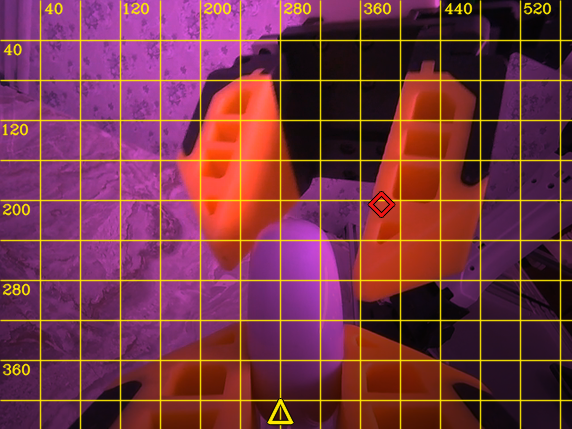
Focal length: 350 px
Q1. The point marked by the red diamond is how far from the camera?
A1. about 8.9 cm

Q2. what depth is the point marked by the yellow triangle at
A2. about 6.8 cm

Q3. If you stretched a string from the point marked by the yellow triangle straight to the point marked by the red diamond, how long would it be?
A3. about 5.2 cm

